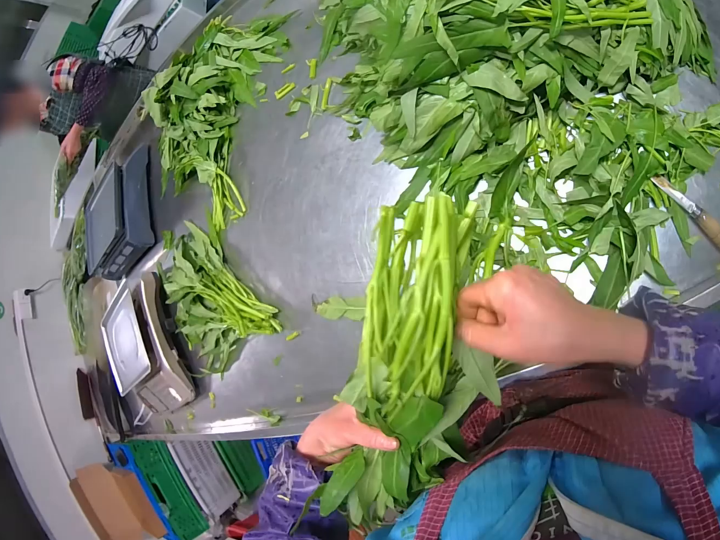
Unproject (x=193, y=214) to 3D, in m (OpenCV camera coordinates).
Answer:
(-0.399, -0.128, 0.723)

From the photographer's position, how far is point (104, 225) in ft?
2.393

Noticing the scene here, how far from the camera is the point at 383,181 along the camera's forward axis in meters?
0.491

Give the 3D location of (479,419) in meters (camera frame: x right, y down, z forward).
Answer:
(0.137, 0.178, 0.351)

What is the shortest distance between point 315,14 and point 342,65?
0.163m

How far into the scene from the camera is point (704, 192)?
268mm

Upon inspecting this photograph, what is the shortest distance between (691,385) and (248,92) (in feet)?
2.703

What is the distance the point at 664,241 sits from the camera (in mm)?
306

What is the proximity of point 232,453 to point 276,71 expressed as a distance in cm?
168.3

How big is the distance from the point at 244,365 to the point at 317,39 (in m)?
0.663

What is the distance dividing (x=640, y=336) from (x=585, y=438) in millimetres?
86

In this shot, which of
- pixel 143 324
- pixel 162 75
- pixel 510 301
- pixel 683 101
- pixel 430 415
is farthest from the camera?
pixel 143 324

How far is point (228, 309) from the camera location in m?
0.608

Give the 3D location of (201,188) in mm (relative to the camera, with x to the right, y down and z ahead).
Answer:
(-371, -184, 705)

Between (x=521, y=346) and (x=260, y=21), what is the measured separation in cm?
82.0

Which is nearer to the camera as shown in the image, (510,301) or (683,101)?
(510,301)

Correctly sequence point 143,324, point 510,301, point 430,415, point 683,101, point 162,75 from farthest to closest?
point 143,324 > point 162,75 > point 683,101 > point 430,415 > point 510,301

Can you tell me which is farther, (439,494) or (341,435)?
(341,435)

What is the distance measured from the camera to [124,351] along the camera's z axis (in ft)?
2.417

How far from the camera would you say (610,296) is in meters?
0.340

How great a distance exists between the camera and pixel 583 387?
0.289m

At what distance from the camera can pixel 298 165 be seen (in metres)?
0.572

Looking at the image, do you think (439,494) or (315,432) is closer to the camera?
(439,494)
